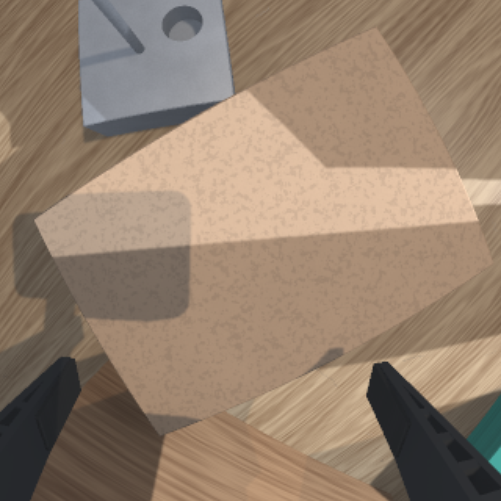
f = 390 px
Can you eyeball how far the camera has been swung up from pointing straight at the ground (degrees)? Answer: around 7°
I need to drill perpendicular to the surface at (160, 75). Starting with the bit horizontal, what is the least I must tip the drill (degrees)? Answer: around 90°
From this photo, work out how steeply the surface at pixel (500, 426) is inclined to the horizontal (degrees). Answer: around 89°
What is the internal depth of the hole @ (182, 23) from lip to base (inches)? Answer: around 0.6 in
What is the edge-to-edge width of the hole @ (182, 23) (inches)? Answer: around 0.8 in
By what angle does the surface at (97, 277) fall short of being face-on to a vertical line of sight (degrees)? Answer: around 0°
